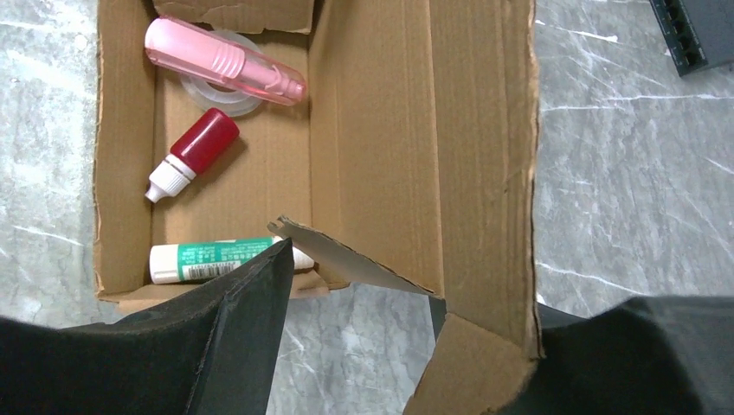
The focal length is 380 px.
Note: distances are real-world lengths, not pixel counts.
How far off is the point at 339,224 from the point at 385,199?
5.7 centimetres

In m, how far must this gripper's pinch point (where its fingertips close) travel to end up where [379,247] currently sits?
0.013

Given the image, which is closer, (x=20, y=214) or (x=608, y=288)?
(x=20, y=214)

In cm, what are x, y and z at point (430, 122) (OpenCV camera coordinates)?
(1.5, -2.3, 10.2)

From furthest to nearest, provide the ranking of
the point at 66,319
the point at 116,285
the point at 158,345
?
the point at 66,319 > the point at 116,285 > the point at 158,345

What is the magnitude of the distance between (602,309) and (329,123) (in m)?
0.252

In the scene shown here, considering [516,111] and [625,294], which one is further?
[625,294]

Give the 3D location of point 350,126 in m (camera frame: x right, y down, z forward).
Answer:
(-0.011, -0.036, 0.172)

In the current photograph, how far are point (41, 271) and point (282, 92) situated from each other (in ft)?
0.505

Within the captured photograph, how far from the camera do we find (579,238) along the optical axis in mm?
293

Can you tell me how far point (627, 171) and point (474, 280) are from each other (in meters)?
0.314

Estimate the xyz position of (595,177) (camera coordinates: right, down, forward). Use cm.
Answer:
(18.3, -2.3, 30.9)

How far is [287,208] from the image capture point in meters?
0.229

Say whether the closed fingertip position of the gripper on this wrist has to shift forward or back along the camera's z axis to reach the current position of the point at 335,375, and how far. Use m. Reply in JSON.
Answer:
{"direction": "forward", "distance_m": 0.072}

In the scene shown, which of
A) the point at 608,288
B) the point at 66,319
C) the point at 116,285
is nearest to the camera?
the point at 116,285

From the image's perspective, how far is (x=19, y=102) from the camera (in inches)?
7.72

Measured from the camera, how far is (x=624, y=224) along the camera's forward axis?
0.310 m

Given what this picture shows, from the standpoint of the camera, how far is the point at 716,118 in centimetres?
37.0

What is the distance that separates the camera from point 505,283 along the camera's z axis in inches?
2.79

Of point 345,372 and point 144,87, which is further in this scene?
point 345,372

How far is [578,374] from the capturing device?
45mm

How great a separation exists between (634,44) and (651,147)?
0.333ft

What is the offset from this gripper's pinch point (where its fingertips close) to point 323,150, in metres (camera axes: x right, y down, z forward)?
(-0.023, -0.050, 0.063)

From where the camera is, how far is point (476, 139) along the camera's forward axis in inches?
3.28

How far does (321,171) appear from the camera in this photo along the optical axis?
215mm

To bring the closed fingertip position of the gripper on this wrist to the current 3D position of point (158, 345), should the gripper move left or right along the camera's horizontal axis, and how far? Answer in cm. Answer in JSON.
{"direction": "left", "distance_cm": 2.7}

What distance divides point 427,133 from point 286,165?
5.75 inches
